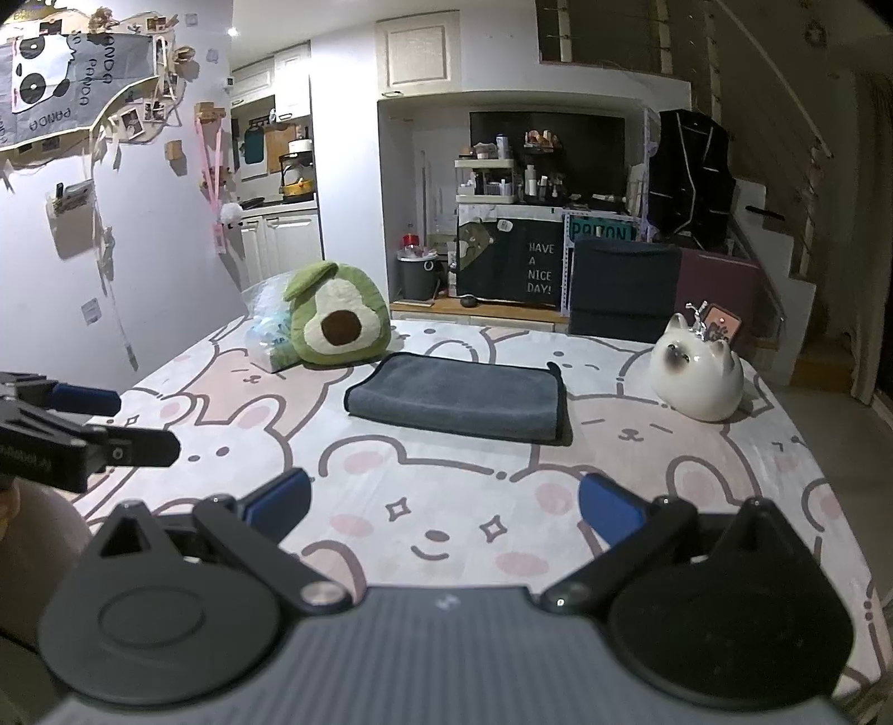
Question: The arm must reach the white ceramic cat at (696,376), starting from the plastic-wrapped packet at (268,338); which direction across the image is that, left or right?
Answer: right

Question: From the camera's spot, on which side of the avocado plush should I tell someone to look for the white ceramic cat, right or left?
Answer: right

